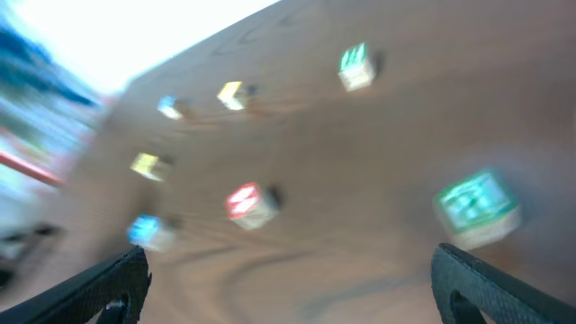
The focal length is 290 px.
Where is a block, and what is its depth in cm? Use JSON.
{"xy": [477, 205], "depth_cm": 17.1}
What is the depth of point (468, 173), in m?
0.213
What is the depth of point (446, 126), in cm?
24.3
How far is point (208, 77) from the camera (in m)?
0.588
